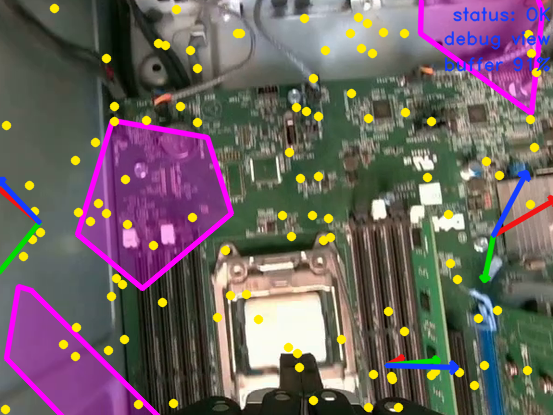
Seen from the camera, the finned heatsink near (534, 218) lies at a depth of 20 cm.
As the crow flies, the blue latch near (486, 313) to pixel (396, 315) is 5 cm.
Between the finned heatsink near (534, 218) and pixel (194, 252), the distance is 19 cm.
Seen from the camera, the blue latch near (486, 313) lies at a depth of 20 cm.
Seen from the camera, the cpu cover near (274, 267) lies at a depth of 21 cm.
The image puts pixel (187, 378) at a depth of 20 cm.
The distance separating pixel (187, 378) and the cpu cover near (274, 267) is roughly 8 cm.
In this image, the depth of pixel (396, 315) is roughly 21 cm.
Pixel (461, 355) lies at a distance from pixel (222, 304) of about 14 cm.
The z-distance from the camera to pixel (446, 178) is 22 cm.
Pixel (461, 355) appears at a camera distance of 20 cm.
